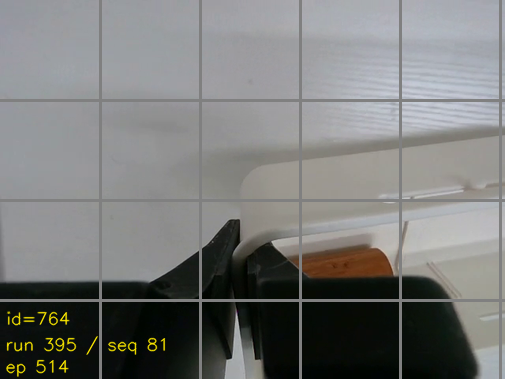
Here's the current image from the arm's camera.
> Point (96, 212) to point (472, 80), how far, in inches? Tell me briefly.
~12 inches
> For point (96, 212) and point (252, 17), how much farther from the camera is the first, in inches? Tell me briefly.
Depth difference is 2 inches.
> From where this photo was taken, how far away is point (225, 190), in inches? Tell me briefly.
10 inches or so.
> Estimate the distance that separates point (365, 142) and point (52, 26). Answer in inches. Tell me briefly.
Roughly 10 inches in a straight line.
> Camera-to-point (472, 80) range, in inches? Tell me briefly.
It's 8 inches away.
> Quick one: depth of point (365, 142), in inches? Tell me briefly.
The depth is 9 inches.
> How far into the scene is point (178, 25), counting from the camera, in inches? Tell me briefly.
Close to 9 inches.
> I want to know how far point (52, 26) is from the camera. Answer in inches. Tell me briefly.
Its depth is about 9 inches.
